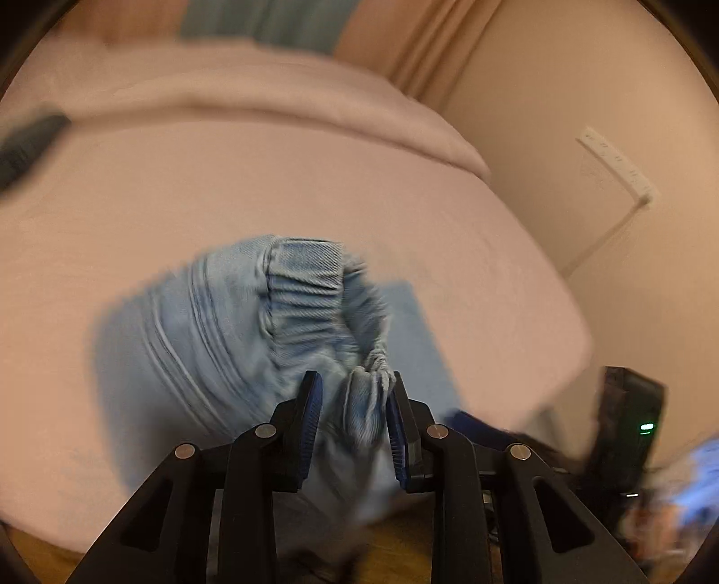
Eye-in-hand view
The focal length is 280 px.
Prompt: Is pixel (215, 173) more in the foreground than pixel (575, 331)?
Response: yep

Prompt: What is the Euclidean distance between pixel (341, 169) and pixel (144, 218)? A rough figure will do.
Response: Close to 13 in.

Prompt: Work out whether pixel (144, 218) or pixel (341, 169) is the more distant one.
Response: Pixel (341, 169) is farther.

Prompt: Estimate the distance between the camera and pixel (246, 397). A rough figure will do.
Response: 6 in or so.

Prompt: What distance is pixel (357, 138) from the camera at? A rough figure will do.
Response: About 22 in.

Prompt: Would you say pixel (277, 476) sits under 1 in away from the camera?
Response: nope

